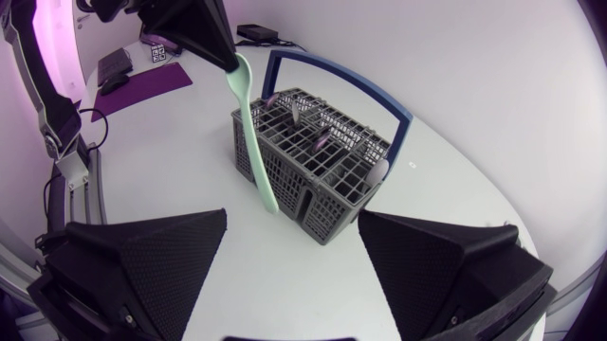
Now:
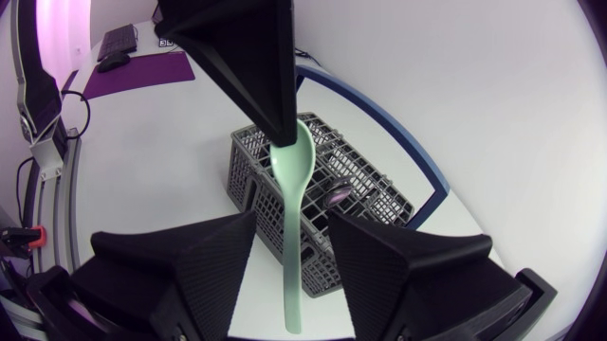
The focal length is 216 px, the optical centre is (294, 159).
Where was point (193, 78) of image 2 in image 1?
[190, 82]
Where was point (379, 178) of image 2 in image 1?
[362, 129]
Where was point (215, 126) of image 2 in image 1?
[218, 118]
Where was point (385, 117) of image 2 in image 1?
[345, 71]
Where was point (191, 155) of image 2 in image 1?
[200, 145]
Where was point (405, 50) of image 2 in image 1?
[380, 22]
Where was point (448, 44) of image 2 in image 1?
[418, 8]
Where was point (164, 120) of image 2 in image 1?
[172, 121]
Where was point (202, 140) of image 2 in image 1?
[208, 131]
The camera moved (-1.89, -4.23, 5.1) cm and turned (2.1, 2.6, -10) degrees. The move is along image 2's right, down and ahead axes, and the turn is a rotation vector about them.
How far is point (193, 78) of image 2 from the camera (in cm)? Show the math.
Match in image 1: (190, 82)
Lens distortion: too large to triangulate
Depth ≈ 53.1 cm
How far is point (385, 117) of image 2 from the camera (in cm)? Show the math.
Match in image 1: (345, 71)
Lens distortion: too large to triangulate
Depth ≈ 17.6 cm
